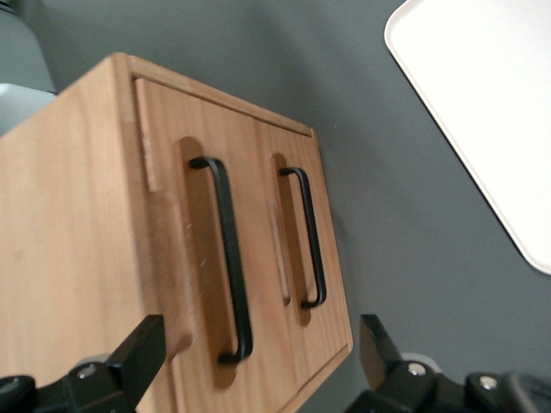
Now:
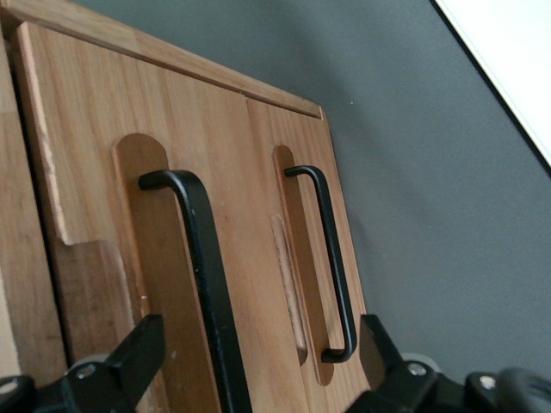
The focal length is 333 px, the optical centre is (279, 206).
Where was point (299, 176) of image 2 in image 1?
[290, 175]
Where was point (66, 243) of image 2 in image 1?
[152, 190]
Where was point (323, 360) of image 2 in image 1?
[302, 308]
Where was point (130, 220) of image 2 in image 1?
[183, 184]
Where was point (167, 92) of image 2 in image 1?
[205, 114]
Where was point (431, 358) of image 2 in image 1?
[393, 326]
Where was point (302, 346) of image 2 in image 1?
[287, 295]
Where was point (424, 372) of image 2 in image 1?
on the gripper
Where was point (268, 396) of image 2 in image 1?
[259, 314]
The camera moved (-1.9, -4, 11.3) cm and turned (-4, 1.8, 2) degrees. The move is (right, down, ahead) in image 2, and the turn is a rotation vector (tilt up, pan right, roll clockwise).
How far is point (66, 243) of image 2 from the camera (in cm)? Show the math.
In image 1: (152, 190)
Lens distortion: small
Without the rotation = (152, 190) rotated by (4, -1.8, -2) degrees = (138, 171)
Parallax in x = 138 - 66 = 72 px
Pixels from centre = 138 - 279 = -141 px
Depth = (focal length × move right - pixels from centre × move ahead) / parallax = (333 × (-1.9) - (-141) × 11.3) / 72 = (-632.7 - (-1593.3)) / 72 = 960.6 / 72 = 13.3 cm
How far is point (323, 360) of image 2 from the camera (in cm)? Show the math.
In image 1: (302, 308)
Lens distortion: small
Without the rotation = (302, 308) rotated by (4, -1.8, -2) degrees = (294, 282)
Parallax in y = 282 - 360 = -78 px
Pixels from centre = 282 - 206 = 76 px
Depth = (focal length × move down - pixels from centre × move ahead) / parallax = (333 × (-4) - 76 × 11.3) / (-78) = (-1332 - 858.8) / (-78) = -2190.8 / (-78) = 28.1 cm
